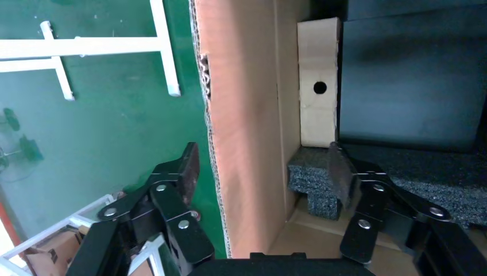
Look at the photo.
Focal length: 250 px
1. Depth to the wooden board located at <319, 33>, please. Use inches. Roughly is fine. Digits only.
13
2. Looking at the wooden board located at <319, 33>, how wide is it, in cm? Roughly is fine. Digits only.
5
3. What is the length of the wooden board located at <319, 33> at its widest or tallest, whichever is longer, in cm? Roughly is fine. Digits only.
18
